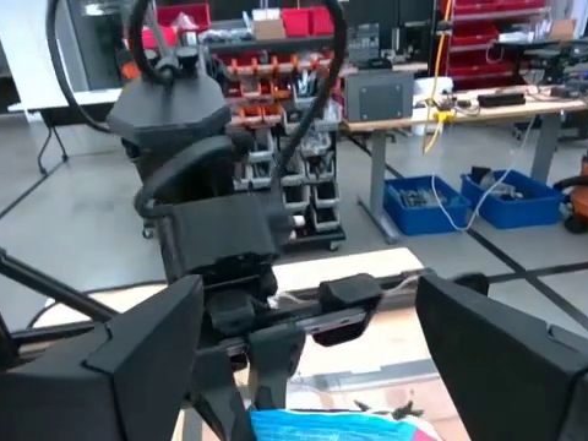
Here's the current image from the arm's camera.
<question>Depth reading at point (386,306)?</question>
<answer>I'd say 0.69m.</answer>
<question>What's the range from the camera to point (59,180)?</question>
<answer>3.90m or so.</answer>
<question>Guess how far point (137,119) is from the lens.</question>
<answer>About 0.20m from the camera.</answer>
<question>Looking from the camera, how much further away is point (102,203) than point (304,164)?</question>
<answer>1.01m more distance.</answer>
